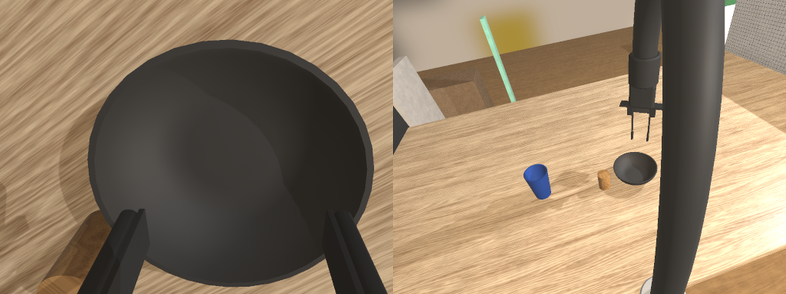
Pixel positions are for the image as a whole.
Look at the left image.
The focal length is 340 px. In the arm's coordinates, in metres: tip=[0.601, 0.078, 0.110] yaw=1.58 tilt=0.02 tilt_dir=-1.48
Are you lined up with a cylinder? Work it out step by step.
Cylinder: pixel (73, 266)
Where the gripper would land: (244, 87)
Offset right in the picture ≈ -0.082 m
Offset up in the picture ≈ -0.078 m
Picture right, in the arm's axes = (cos(yaw), sin(yaw)) = (cos(1.58), sin(1.58)) = (-0.009, 1.000)
Picture up, in the arm's axes = (-sin(yaw), cos(yaw)) = (-1.000, -0.009)
Move = offset right * picture right + offset up * picture up = -0.082 * (-0.009, 1.000) + (-0.078) * (-1.000, -0.009) = (0.079, -0.081) m
New position = tip + move = (0.601, 0.078) + (0.079, -0.081) = (0.680, -0.003) m
Length of the move = sqrt(0.079^2 + (-0.081)^2) = 0.113 m
Lined up (within 0.02 m)? 0.113 >= 0.02, so no
